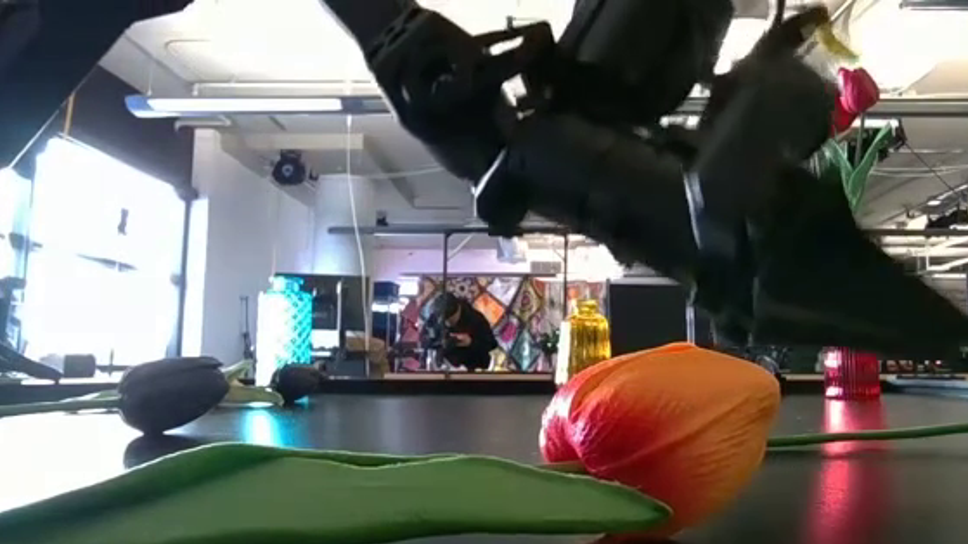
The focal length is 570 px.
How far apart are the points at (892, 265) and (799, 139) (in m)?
0.086
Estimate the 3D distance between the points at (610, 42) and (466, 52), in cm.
6.9
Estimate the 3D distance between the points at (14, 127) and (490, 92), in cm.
33.1
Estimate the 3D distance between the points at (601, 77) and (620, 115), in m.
0.023
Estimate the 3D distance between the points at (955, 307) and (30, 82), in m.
0.514
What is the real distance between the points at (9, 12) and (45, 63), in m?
0.032
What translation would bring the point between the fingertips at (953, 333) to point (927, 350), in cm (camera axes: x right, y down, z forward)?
-0.1, 0.8, 1.3
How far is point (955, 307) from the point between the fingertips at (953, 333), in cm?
2.0
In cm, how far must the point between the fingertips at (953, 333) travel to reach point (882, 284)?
4.0
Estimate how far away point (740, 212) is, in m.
0.163
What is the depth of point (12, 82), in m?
0.348
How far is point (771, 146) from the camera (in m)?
0.165
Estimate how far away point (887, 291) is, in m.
0.207
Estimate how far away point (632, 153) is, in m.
0.255
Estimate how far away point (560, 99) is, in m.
0.289
